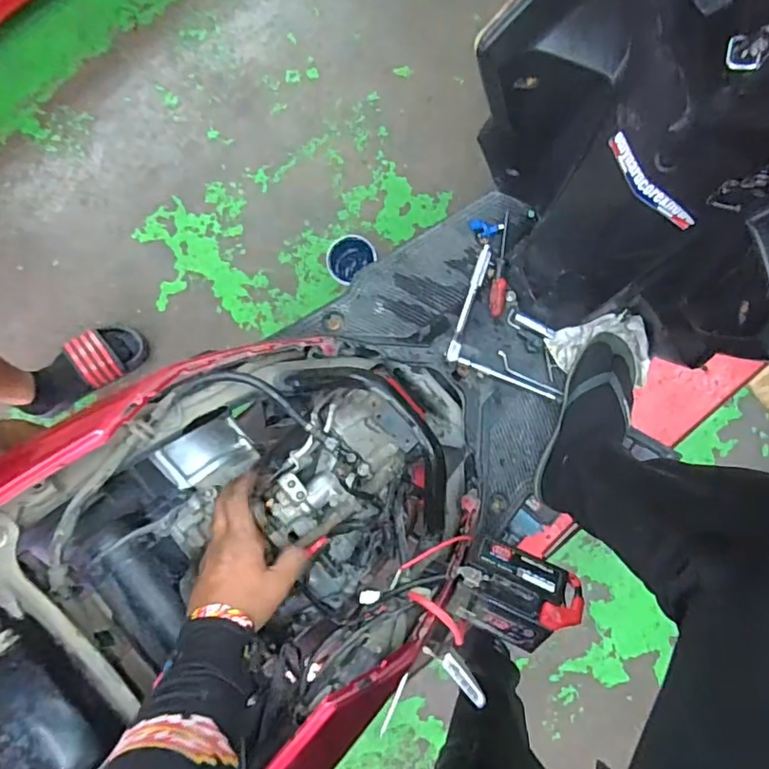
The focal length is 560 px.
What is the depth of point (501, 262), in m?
0.832
